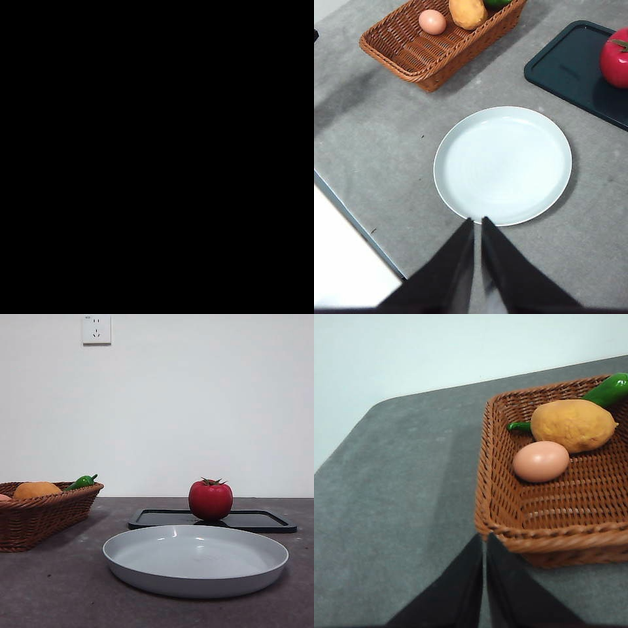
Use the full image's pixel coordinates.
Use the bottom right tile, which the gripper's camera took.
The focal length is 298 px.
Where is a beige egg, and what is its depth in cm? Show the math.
Position in the image: (540, 460)
Edges: (513, 470), (568, 453)
Span in pixels = sqrt((568 - 513)^2 + (470 - 453)^2) = 58 px
Physical span ≈ 5.9 cm
Distance from the camera = focal length * physical span / span in pixels = 298 * 5.9 / 58 = 30.3 cm
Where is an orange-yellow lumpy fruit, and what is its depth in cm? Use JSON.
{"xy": [573, 426], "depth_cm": 32.3}
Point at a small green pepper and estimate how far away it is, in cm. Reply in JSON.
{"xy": [609, 389], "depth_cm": 36.4}
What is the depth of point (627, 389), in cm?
35.8
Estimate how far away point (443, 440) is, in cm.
48.5
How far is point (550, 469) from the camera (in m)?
0.303
